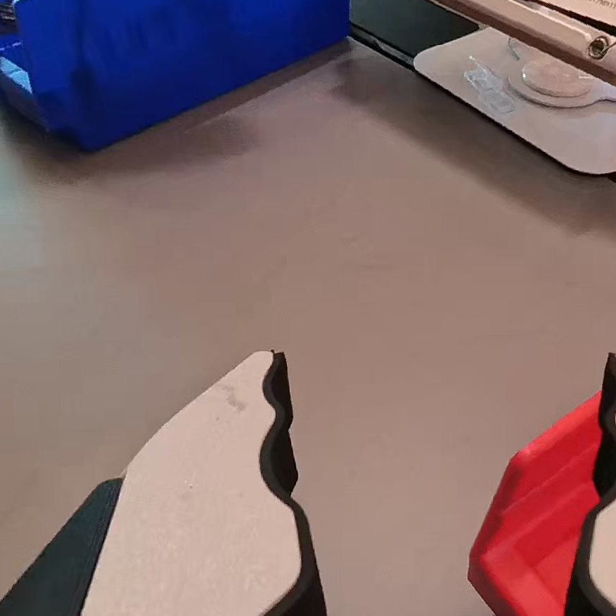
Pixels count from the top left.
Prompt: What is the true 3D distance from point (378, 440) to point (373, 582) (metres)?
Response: 0.071 metres

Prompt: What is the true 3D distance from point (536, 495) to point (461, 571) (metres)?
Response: 0.077 metres

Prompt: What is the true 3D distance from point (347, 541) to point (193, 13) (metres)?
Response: 0.390 metres

